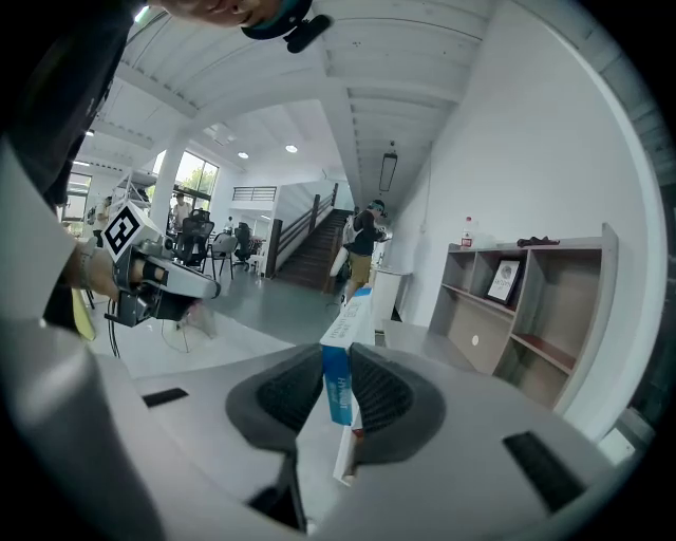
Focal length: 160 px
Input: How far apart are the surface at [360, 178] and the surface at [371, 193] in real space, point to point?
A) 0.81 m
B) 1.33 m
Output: A) 0.81 m
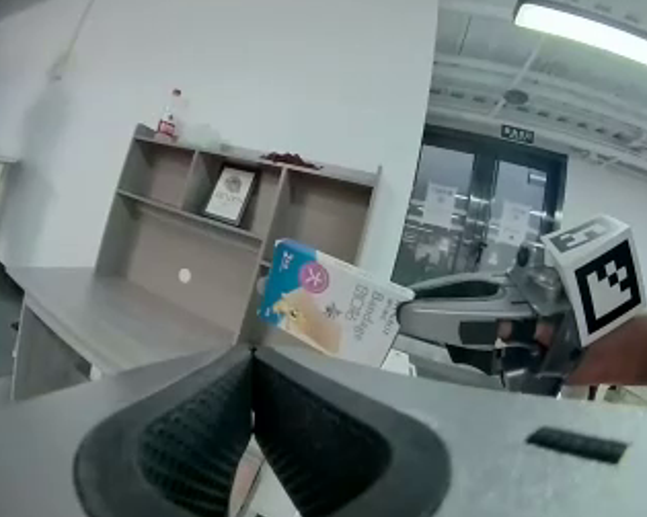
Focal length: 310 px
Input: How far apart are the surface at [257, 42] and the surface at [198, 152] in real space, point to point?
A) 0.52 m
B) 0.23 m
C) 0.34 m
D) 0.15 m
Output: A) 0.52 m
